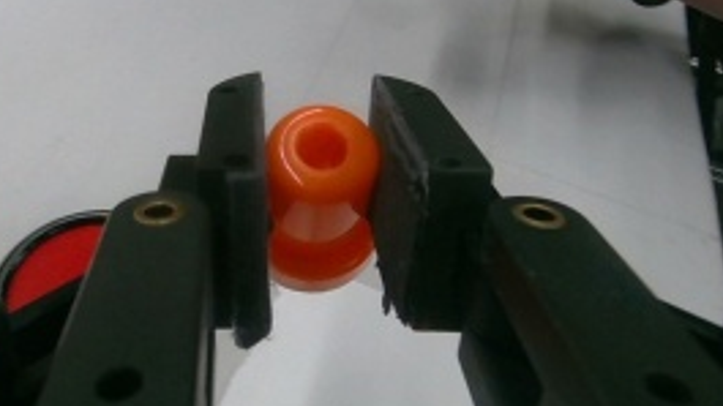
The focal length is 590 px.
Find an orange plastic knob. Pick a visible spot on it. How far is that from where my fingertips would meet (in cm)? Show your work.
Where the fingertips would meet: at (301, 157), depth ≈ 10.8 cm
Orange plastic knob: at (320, 143), depth ≈ 10.5 cm
Ahead = object depth - fingertip depth = 10.5 - 10.8 = -0.3 cm
Right of the fingertips ≈ 0.3 cm
Down from the fingertips ≈ -0.2 cm
Straight-line distance = √(ahead² + right² + down²) = √((-0.3)² + 0.3² + (-0.2)²) = 0.5 cm
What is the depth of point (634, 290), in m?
0.063
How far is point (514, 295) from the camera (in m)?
0.068
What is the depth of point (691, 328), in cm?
6.8
